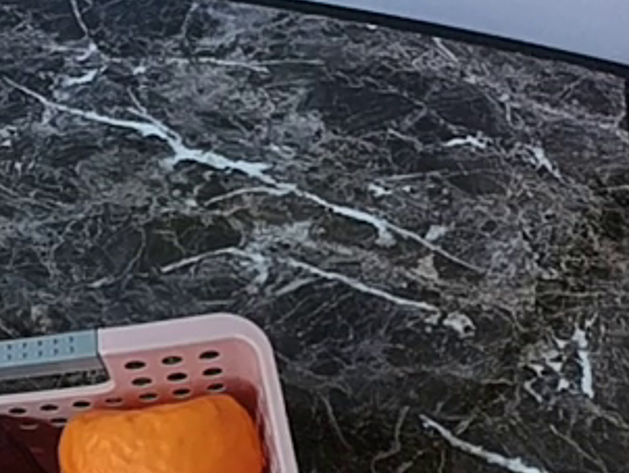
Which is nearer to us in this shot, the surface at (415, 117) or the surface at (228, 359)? surface at (228, 359)
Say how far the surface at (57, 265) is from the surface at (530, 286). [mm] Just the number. 259
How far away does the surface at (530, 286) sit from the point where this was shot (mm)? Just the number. 382
